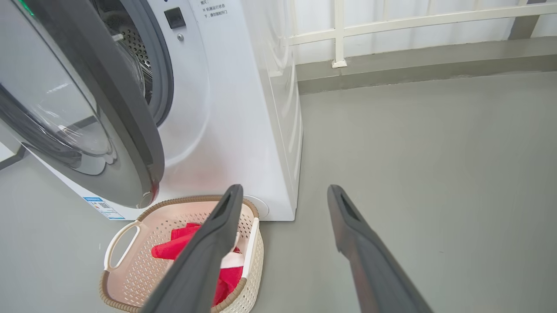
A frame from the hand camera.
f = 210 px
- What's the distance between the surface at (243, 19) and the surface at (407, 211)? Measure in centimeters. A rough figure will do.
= 53
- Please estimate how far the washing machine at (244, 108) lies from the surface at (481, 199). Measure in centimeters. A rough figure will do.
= 59
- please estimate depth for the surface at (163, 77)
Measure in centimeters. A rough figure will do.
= 33
